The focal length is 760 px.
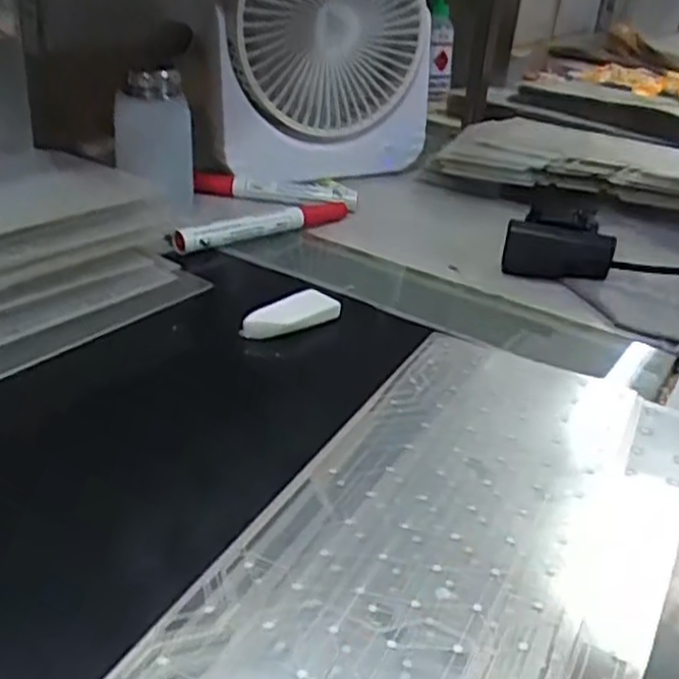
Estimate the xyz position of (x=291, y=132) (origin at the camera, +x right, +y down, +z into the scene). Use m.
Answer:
(-0.040, -0.171, 0.630)

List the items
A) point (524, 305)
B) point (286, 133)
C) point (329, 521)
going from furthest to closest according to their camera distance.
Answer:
point (286, 133)
point (524, 305)
point (329, 521)

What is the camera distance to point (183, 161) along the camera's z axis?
21.71 inches

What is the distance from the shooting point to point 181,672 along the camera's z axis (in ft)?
0.74

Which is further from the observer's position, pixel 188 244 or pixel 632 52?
pixel 632 52

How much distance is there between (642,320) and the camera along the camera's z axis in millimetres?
462

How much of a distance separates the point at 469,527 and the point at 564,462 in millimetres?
65

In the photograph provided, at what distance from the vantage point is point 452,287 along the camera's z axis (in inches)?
19.42

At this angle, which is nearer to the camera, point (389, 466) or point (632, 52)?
point (389, 466)

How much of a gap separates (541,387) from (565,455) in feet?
0.19

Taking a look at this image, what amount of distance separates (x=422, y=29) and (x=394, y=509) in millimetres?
471

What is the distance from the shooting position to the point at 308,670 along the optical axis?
0.756 feet

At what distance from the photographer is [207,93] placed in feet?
2.00

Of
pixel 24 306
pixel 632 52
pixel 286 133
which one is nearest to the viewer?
pixel 24 306

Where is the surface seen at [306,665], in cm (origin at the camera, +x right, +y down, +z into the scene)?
(-1.0, 9.9, 23.2)

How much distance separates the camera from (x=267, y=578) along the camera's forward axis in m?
0.26

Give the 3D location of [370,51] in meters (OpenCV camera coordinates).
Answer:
(0.026, -0.243, 0.640)

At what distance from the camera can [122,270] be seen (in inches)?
16.91

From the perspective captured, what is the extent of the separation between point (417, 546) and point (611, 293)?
0.28 metres

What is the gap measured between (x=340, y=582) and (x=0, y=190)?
1.219 feet

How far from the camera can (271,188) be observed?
603 mm

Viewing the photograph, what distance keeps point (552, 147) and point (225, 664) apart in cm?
55.8

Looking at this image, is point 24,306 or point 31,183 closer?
point 24,306
